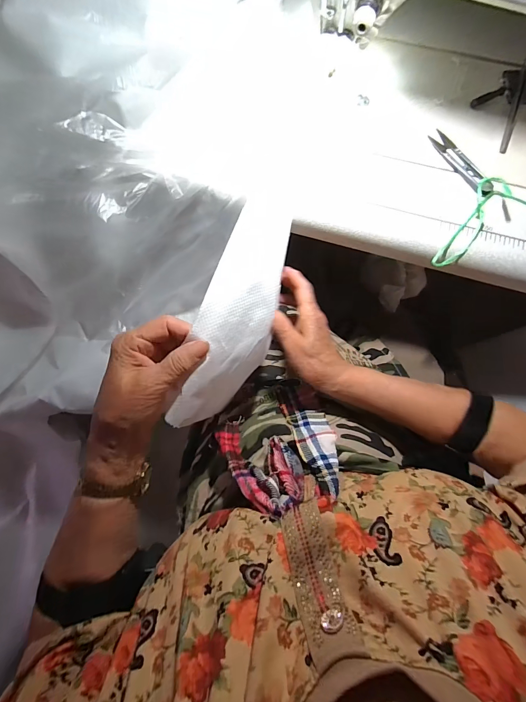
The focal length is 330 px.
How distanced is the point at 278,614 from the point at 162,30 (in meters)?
0.62

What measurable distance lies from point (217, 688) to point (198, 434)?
1.015ft

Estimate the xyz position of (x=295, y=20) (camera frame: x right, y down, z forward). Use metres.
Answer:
(0.037, -0.377, 0.333)

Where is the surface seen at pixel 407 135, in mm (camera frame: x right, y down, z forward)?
(176, -266, 368)

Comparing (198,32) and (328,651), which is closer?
(328,651)

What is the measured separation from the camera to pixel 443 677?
0.16m

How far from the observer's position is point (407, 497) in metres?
0.25

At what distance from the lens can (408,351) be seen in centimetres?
52.4

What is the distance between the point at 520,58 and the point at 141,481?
24.94 inches

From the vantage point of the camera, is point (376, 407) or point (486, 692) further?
point (376, 407)

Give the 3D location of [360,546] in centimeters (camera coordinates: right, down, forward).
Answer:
(6.4, 12.6, 22.5)

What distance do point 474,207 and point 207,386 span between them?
34.3cm

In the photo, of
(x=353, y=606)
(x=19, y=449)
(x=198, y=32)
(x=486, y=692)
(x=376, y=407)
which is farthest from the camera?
(x=19, y=449)

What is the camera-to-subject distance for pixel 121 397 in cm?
26.4

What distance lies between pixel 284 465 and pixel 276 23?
47.6 cm

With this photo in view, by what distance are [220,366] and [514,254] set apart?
33.5cm

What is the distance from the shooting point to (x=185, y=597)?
0.23 metres

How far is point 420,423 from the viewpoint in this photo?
335 mm

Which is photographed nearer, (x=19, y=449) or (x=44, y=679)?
(x=44, y=679)

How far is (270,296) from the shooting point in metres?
0.33

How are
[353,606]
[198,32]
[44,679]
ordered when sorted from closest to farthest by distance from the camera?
[353,606], [44,679], [198,32]

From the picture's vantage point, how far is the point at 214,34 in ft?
1.34

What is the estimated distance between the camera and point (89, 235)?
0.43 meters
